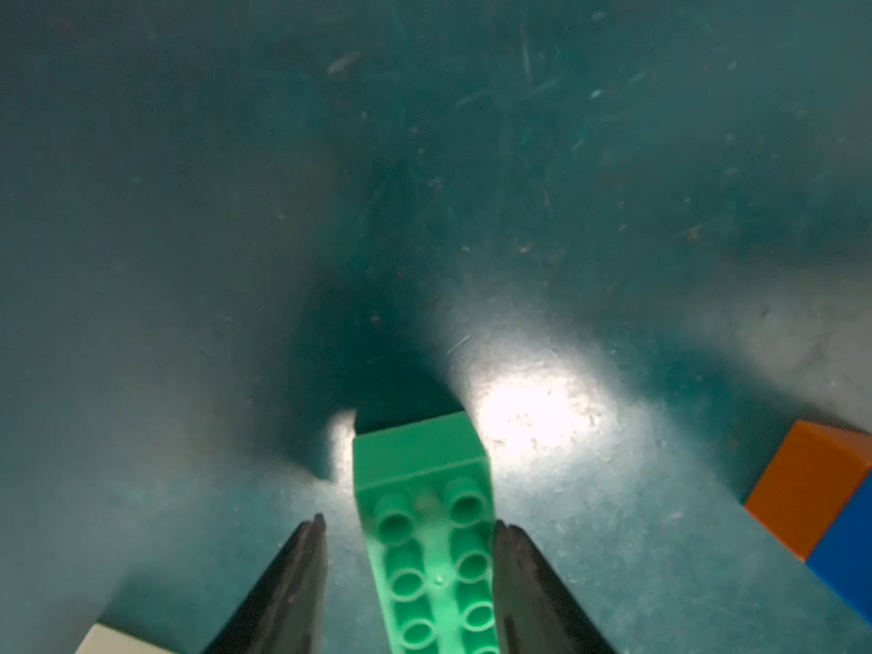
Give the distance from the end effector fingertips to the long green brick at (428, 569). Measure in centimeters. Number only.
0.8
